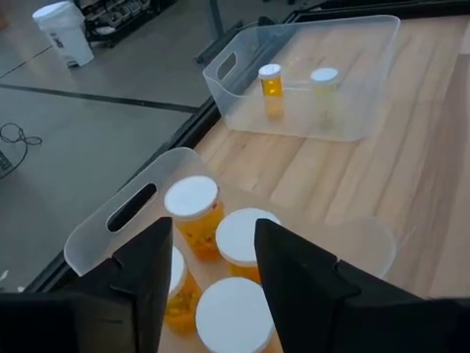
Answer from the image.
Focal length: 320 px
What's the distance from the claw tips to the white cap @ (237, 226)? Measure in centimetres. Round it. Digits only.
13
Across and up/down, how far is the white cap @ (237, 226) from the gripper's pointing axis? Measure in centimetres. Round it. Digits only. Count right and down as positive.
(2, 5)
